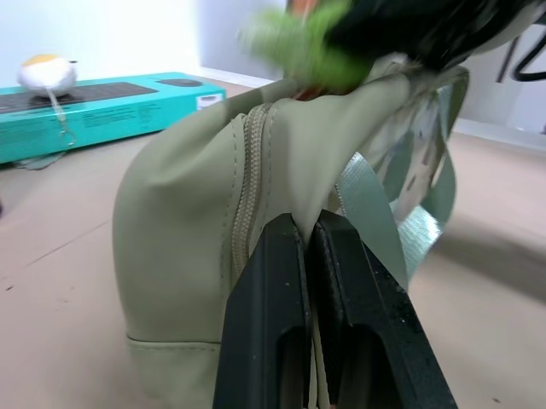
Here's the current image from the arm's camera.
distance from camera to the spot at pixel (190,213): 11.3 centimeters.
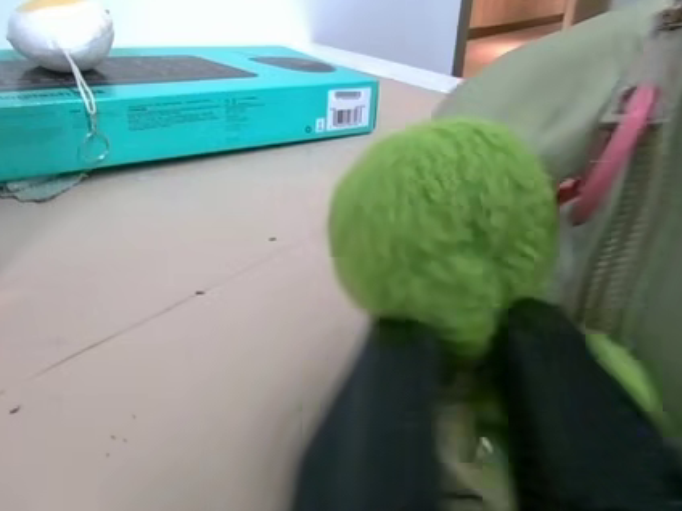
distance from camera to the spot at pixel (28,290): 31.0 centimeters.
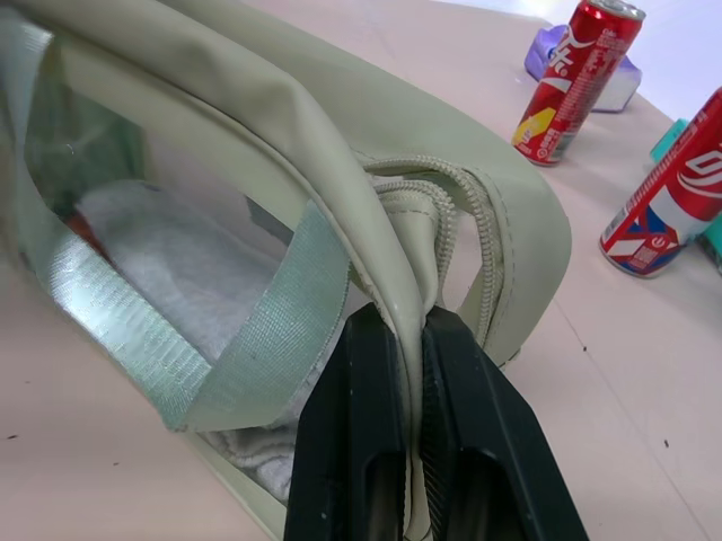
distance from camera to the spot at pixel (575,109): 41.8 centimeters.
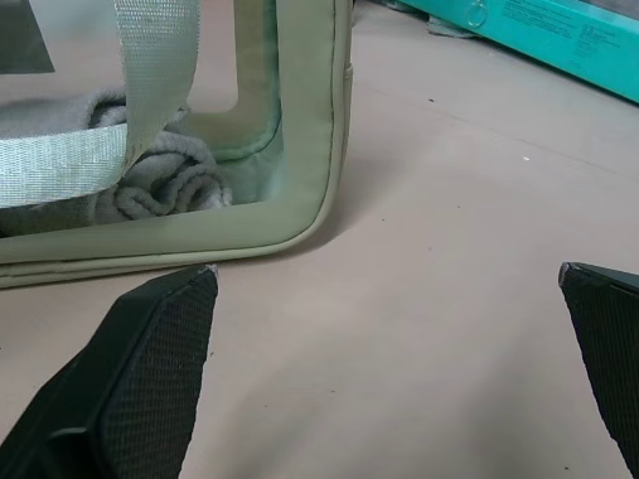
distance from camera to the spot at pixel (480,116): 33.6 centimeters.
